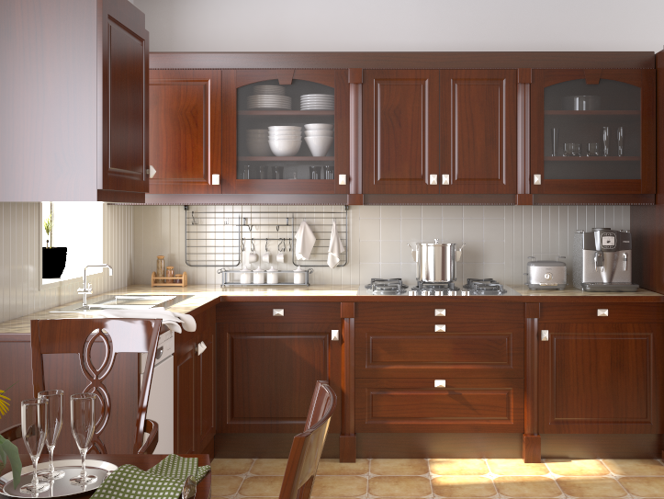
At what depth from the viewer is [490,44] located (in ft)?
14.7

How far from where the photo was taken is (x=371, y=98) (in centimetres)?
407

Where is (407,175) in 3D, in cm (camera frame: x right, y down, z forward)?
(38, -37, 407)

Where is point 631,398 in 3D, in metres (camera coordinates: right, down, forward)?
(1.47, 0.73, 3.94)

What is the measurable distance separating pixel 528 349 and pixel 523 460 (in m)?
0.55

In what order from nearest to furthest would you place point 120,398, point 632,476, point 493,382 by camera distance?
point 120,398 < point 632,476 < point 493,382

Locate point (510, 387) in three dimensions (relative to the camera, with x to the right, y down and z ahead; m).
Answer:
(0.87, 0.68, 3.97)

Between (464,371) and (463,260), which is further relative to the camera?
(463,260)

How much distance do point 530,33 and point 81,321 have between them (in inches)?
125

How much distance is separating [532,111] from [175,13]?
2072mm

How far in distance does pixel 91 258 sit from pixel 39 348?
79.9 inches

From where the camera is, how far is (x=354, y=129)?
4.06 m

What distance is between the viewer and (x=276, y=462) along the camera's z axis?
13.2 feet

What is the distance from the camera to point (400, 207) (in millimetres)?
4547

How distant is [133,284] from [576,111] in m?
2.59

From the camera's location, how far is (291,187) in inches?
162

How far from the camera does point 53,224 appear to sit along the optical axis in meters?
4.14

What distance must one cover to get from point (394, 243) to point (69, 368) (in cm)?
217

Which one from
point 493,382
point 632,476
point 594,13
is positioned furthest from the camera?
point 594,13

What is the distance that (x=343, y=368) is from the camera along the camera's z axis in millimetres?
4008

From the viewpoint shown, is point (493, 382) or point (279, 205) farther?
point (279, 205)

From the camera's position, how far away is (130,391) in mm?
2813

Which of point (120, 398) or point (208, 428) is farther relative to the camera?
point (208, 428)
